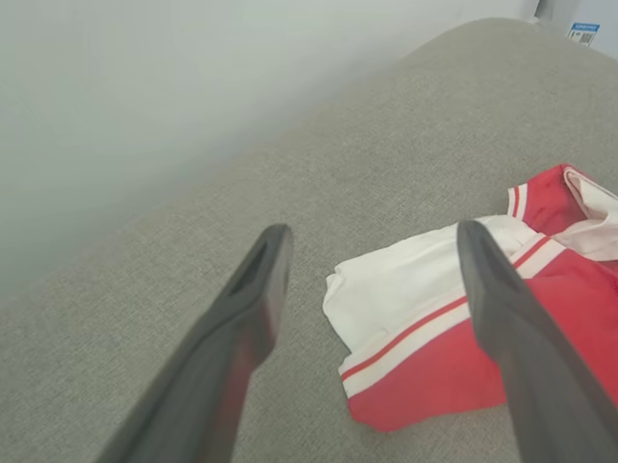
Of pixel (478, 435) and pixel (313, 143), which one is farther from the camera?
Answer: pixel (313, 143)
Estimate the distance between the camera and the garment @ (616, 337). (Unit: inches) Leave out the unit.
Answer: 8.1
What's the as-the-crow-flies distance from the garment @ (616, 337) to pixel (150, 35)? (Unit: inches) Leave out the unit.
Answer: 17.4
Tell me how far it is between pixel (251, 2) and pixel (102, 434). (Unit: inches) Leave out the unit.
Answer: 15.7
Please tell me the depth of pixel (102, 434) as seen from the camera. (Unit: inches) Leave out the unit.
Answer: 9.6
Give an estimate of the distance between pixel (478, 435) and pixel (132, 293). (Unit: inches) Leave out the unit.
Answer: 9.2
From where the camera is, is pixel (150, 35) the more distant one compared to pixel (132, 293)?
Answer: Yes
Give me the depth of pixel (251, 2). (Unit: inches) Leave out the unit.
Answer: 17.3
